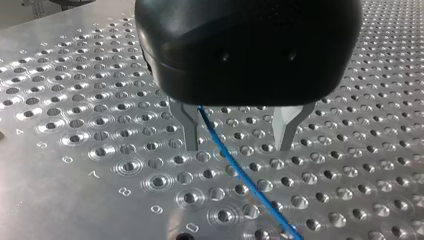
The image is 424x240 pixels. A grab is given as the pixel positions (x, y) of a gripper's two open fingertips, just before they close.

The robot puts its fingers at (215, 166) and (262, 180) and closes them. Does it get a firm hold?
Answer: No

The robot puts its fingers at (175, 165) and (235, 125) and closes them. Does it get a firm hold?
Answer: Yes

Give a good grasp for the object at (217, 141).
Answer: [[220, 183], [255, 164]]

